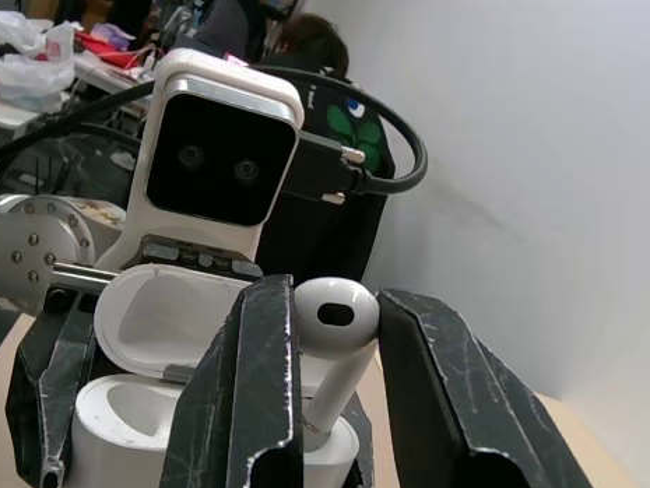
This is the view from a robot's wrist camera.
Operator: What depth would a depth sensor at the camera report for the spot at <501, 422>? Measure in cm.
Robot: Roughly 6.3 cm.
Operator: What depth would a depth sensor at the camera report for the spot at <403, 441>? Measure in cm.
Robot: Roughly 7.6 cm.
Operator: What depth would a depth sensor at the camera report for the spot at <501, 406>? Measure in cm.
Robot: Roughly 6.5 cm.
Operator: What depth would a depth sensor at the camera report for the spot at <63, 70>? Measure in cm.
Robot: Roughly 146.6 cm.
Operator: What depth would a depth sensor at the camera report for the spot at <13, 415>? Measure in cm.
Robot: Roughly 10.8 cm.
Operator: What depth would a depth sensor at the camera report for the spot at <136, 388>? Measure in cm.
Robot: Roughly 11.8 cm.
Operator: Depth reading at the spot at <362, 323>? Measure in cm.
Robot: Roughly 9.8 cm.
